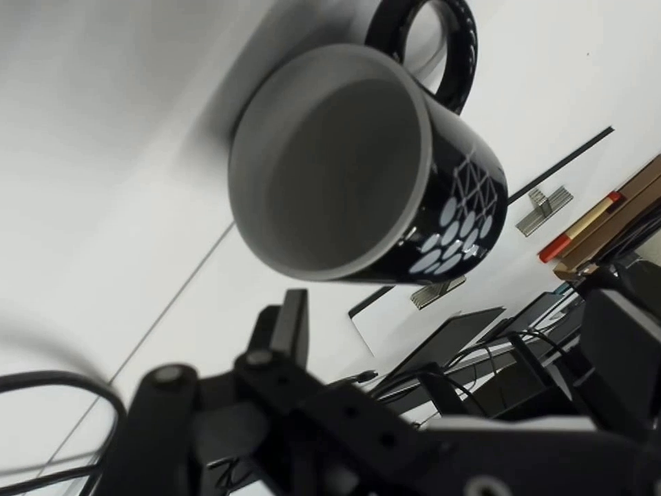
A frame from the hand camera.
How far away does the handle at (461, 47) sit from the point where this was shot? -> roughly 0.218 m
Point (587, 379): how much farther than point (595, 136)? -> roughly 0.439 m
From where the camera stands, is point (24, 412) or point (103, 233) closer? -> point (103, 233)
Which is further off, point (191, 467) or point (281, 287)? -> point (281, 287)
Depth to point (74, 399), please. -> roughly 0.301 m
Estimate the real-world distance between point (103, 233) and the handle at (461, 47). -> roughly 0.171 m
